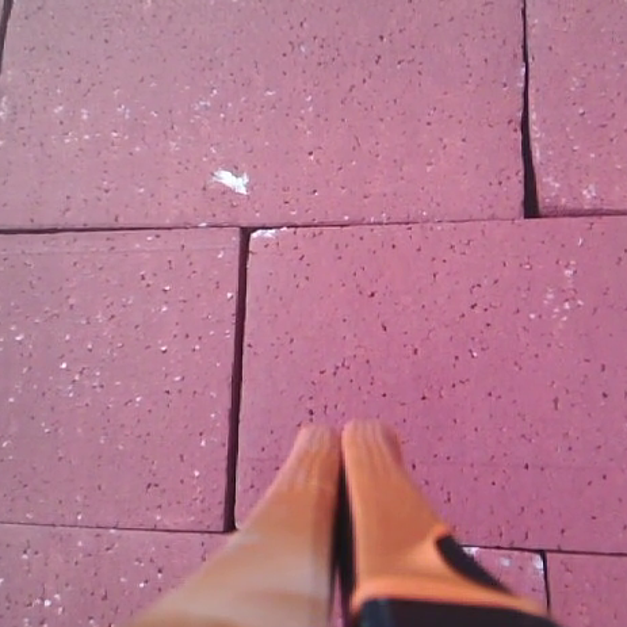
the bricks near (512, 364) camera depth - 243 millimeters
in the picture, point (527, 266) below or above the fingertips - above
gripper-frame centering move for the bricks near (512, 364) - right: 62 millimeters / down: 36 millimeters
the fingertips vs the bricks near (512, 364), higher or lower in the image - lower
